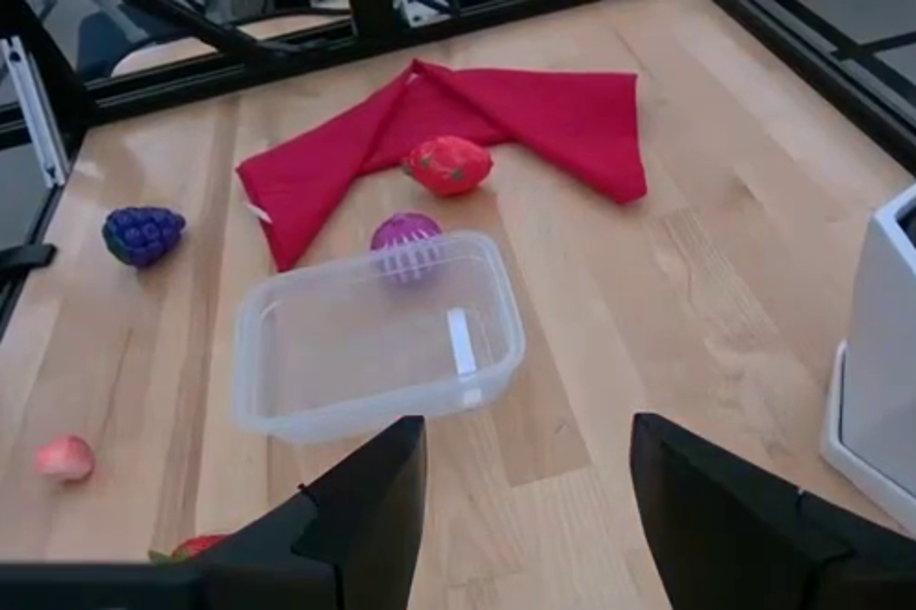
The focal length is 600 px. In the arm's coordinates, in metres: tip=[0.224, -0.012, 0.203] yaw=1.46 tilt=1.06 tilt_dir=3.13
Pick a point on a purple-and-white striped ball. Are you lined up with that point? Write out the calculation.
Purple-and-white striped ball: pixel (407, 228)
Where the gripper would land if it went straight down: below the image
Gap right in the image ≈ -0.087 m
Gap up in the image ≈ 0.273 m
Image right, in the arm's axes = (cos(yaw), sin(yaw)) = (cos(1.46), sin(1.46)) = (0.111, 0.994)
Image up, in the arm's axes = (-sin(yaw), cos(yaw)) = (-0.994, 0.111)
Move = gap right × image right + gap up × image up = -0.087 × (0.111, 0.994) + 0.273 × (-0.994, 0.111) = (-0.281, -0.056) m
Goal = tip + move = (0.224, -0.012) + (-0.281, -0.056) = (-0.057, -0.068) m
Distance to move = √((-0.281)² + (-0.056)²) = 0.287 m
Lined up (within 0.02 m)? 0.287 ≥ 0.02, so no
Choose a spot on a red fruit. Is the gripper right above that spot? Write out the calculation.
Red fruit: pixel (449, 164)
Where the gripper would land if it went straight down: below the image
Gap right in the image ≈ -0.060 m
Gap up in the image ≈ 0.357 m
Image right, in the arm's axes = (cos(yaw), sin(yaw)) = (cos(1.46), sin(1.46)) = (0.111, 0.994)
Image up, in the arm's axes = (-sin(yaw), cos(yaw)) = (-0.994, 0.111)
Move = gap right × image right + gap up × image up = -0.060 × (0.111, 0.994) + 0.357 × (-0.994, 0.111) = (-0.362, -0.020) m
Goal = tip + move = (0.224, -0.012) + (-0.362, -0.020) = (-0.138, -0.032) m
Distance to move = √((-0.362)² + (-0.020)²) = 0.363 m
Lined up (within 0.02 m)? 0.363 ≥ 0.02, so no
